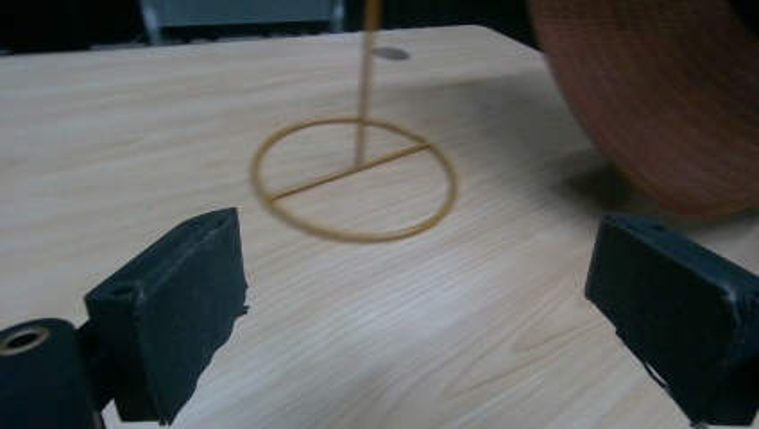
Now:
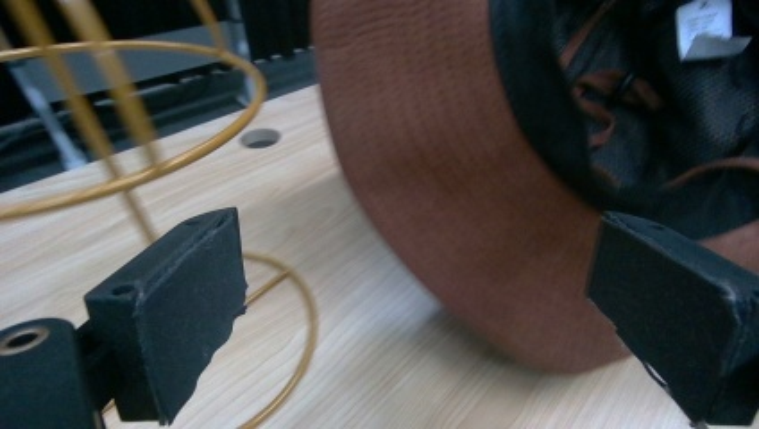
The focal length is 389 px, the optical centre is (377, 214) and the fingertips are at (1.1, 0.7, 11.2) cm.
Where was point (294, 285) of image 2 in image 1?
[434, 154]
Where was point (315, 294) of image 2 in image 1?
[454, 165]
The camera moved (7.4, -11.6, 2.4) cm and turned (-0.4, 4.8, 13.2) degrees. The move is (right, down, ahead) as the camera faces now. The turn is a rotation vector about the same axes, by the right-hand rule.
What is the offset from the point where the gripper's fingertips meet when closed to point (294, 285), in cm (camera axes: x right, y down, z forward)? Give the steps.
In image 1: (434, 154)
Lens distortion: small
Corrected for the turn = (434, 154) rotated by (0.4, -4.8, -13.2) degrees = (386, 144)
Disparity in y = 144 − 285 = -141 px
Pixels from centre = 144 − 214 = -70 px
Depth = (focal length × move down − pixels from centre × move ahead) / disparity = (389 × (-11.6) − (-70) × 2.4) / (-141) = (-4512.4 − (-168)) / (-141) = -4344.4 / (-141) = 30.8 cm
Right of the camera = (x − centre x) × depth / focal length = (294 − 377) × 30.8 / 389 = -6.6 cm
Down from the camera = (y − centre y) × depth / focal length = (285 − 214) × 30.8 / 389 = 5.6 cm
From the fingertips = (right, down, depth) − fingertips = (-6.6, 5.6, 30.8) − (1.1, 0.7, 11.2) = (-7.7, 4.9, 19.6) cm
Between the fingers? no
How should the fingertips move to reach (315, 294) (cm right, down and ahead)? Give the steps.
In image 1: (454, 165)
Lens distortion: small
Corrected for the turn = (454, 165) rotated by (0.4, -4.8, -13.2) degrees = (408, 150)
Disparity in y = 150 − 294 = -144 px
Pixels from centre = 150 − 214 = -64 px
Depth = (focal length × move down − pixels from centre × move ahead) / disparity = (389 × (-11.6) − (-64) × 2.4) / (-144) = (-4512.4 − (-153.6)) / (-144) = -4358.8 / (-144) = 30.3 cm
Right of the camera = (x − centre x) × depth / focal length = (315 − 377) × 30.3 / 389 = -4.8 cm
Down from the camera = (y − centre y) × depth / focal length = (294 − 214) × 30.3 / 389 = 6.2 cm
From the fingertips = (right, down, depth) − fingertips = (-4.8, 6.2, 30.3) − (1.1, 0.7, 11.2) = (-5.9, 5.5, 19.1) cm
Between the fingers? no
